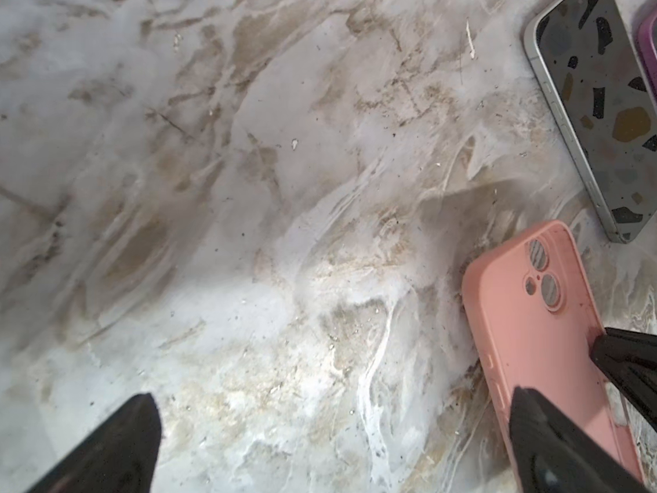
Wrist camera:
Sliding the phone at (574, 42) straight sideways out of the frame, which way is the shorter trip, left or right? Answer: Right
Sharing only one half of the picture, left or right, which half would mostly show the phone? Answer: Right
